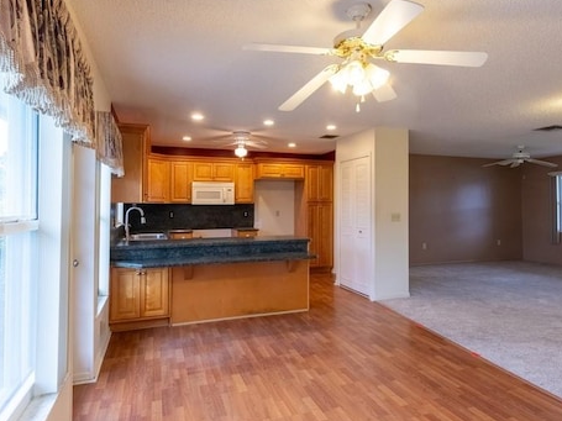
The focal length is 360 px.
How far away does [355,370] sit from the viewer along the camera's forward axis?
9.64 ft

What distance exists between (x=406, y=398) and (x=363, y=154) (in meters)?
3.50

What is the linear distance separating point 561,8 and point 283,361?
10.1ft

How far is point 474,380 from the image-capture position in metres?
2.73

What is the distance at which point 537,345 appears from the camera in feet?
11.0

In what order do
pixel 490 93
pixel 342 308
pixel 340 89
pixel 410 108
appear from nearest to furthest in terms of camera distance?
pixel 340 89, pixel 490 93, pixel 410 108, pixel 342 308

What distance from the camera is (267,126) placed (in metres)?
4.94

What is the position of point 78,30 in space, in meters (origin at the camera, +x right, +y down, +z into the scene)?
(-1.21, -1.08, 2.17)

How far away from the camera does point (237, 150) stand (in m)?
5.31

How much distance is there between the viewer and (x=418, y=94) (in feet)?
11.5

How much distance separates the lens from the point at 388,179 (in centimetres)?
509

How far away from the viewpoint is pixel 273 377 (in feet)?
9.35

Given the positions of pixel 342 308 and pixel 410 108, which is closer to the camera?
pixel 410 108

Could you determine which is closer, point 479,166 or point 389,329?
point 389,329

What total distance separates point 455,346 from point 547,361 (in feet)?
2.33

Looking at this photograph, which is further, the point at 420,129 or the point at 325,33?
the point at 420,129

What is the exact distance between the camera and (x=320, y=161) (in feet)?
23.4

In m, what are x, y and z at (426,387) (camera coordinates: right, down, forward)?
(1.06, 1.27, 2.66)

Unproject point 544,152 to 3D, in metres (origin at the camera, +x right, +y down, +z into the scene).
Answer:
(5.53, -1.23, 7.43)

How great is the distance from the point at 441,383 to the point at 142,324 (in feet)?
9.78

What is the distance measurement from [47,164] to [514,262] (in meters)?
9.27

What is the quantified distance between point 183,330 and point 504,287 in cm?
493

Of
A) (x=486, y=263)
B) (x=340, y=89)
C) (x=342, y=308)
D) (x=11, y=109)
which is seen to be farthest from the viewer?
(x=486, y=263)
